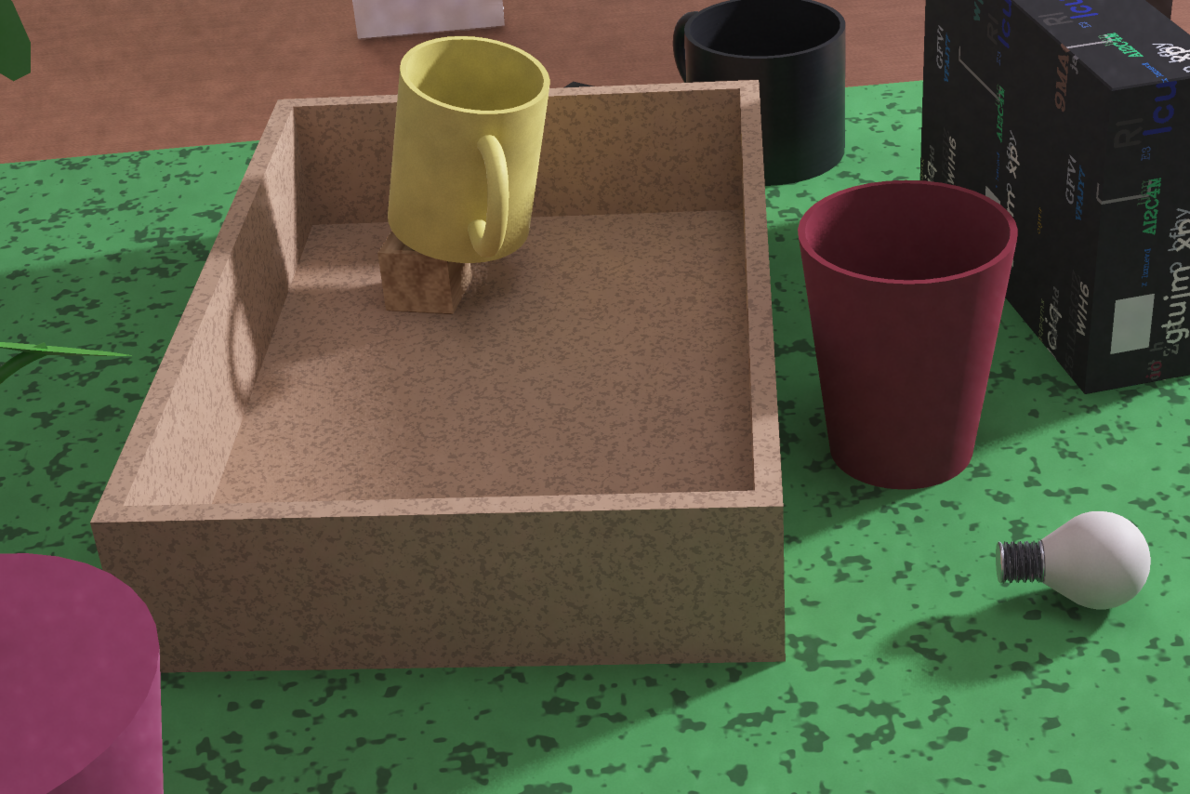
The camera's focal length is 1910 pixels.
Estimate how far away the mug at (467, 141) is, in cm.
95.1
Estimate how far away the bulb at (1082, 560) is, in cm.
72.4
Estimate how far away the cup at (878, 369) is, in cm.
83.3
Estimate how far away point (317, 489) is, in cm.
85.3
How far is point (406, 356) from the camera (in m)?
0.943
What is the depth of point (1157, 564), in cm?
77.5
